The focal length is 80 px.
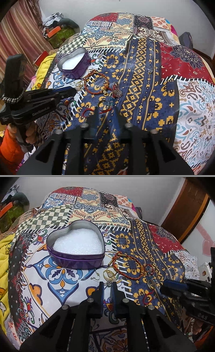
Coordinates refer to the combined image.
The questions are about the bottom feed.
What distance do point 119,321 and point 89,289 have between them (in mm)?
62

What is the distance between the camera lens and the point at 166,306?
113 millimetres

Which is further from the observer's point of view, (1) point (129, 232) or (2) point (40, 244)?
(1) point (129, 232)

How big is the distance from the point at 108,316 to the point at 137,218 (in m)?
0.29

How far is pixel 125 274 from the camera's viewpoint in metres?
0.14

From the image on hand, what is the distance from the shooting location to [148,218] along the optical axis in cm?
161.1

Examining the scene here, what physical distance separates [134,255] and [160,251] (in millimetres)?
108

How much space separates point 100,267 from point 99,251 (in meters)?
0.03

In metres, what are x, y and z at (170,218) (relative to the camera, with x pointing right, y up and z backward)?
(1.526, 1.100, -1.329)

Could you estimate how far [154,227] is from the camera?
0.870ft

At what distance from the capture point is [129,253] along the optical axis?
18.8cm

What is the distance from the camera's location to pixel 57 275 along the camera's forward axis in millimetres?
109

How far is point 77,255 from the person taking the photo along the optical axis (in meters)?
0.10

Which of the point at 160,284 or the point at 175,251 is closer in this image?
the point at 160,284

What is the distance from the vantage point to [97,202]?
0.46 meters

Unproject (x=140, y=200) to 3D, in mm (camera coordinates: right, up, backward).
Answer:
(655, 1245, -1175)

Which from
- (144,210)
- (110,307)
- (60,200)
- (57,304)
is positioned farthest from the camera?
(144,210)
